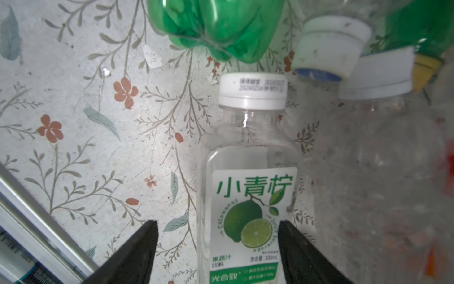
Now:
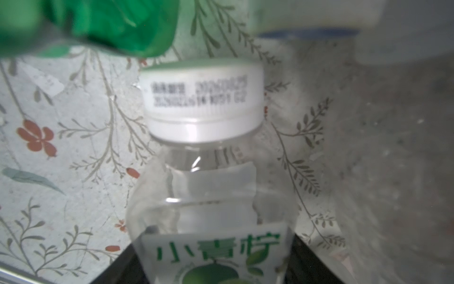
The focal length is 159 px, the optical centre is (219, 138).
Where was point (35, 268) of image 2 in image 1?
[53, 205]
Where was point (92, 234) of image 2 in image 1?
[122, 183]
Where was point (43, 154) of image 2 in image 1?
[122, 104]
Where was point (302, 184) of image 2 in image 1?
hidden
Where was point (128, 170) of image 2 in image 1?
[176, 134]
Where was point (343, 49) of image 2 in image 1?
[332, 93]
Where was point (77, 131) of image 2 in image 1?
[155, 96]
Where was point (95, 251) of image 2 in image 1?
[116, 201]
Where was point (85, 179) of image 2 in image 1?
[142, 132]
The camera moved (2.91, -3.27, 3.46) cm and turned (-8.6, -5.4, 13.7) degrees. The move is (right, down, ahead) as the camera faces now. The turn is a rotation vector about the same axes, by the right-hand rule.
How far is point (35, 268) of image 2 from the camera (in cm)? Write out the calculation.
Same point in image 1: (53, 205)
Lens distortion: small, but non-square pixels can throw off triangulation
Depth by eye ≈ 12.5 cm
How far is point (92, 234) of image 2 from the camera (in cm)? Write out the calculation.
Same point in image 1: (122, 183)
Lens distortion: small, but non-square pixels can throw off triangulation
Depth by eye ≈ 11.3 cm
